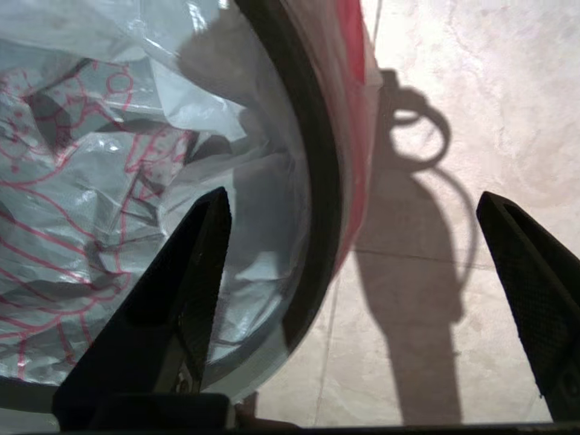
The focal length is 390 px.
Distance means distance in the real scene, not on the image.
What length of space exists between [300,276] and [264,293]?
0.027m

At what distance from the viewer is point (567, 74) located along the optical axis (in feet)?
1.111

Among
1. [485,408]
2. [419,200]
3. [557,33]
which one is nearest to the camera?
[557,33]

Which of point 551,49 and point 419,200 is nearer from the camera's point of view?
point 551,49

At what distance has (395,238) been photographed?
0.441 m

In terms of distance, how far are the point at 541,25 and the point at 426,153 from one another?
0.150 m

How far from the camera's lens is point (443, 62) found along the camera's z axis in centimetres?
35.3

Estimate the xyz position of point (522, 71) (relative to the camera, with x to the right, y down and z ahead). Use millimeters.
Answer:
(219, -138, 345)

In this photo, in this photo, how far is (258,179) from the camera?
0.149m

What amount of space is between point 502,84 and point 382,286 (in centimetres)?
25.8

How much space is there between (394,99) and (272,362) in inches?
12.13

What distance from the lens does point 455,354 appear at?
50.0cm

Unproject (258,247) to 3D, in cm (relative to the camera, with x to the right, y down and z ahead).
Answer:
(-1.2, 1.1, 15.0)

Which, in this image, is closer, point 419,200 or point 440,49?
point 440,49

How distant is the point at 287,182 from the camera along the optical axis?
5.68 inches

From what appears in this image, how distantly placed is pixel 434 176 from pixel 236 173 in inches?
11.94

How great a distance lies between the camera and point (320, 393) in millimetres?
558

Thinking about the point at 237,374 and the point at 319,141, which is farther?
the point at 237,374

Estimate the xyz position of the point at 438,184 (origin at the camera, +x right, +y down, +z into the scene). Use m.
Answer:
(0.160, -0.036, 0.407)

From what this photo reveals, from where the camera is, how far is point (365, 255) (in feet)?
1.498

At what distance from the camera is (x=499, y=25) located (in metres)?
0.332

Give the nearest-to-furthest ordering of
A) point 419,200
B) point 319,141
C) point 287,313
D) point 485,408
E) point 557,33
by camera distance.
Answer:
point 319,141, point 287,313, point 557,33, point 419,200, point 485,408

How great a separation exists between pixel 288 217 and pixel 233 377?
6.5 centimetres
